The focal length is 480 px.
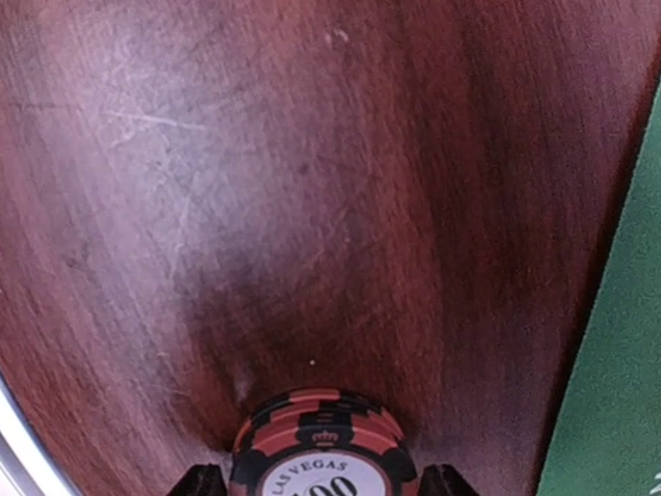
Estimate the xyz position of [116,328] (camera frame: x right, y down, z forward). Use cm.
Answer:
(-4.5, 1.7, 9.2)

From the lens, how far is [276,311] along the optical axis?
0.301ft

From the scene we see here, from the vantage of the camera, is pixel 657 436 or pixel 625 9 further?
pixel 657 436

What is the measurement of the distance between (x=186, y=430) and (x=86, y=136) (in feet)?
0.220

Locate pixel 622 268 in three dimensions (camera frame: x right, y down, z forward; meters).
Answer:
(0.064, 0.005, 0.091)

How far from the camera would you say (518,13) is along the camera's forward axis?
78mm

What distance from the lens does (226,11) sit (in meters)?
0.076

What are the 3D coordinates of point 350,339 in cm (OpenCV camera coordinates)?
(0.4, 1.8, 9.4)

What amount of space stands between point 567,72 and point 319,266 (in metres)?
0.062

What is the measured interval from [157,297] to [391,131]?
55mm

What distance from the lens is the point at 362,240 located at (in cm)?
8.9

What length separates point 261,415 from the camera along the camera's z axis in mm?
94

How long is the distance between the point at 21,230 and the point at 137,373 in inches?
1.56

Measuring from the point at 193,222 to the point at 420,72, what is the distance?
5.0 cm

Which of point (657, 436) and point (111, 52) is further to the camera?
point (657, 436)

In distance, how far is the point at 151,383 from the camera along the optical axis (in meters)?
0.096

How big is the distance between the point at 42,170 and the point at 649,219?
0.127 meters

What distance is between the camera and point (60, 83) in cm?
7.8

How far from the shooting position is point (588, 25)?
78 millimetres

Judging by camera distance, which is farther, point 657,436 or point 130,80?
point 657,436

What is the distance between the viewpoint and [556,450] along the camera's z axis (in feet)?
0.340
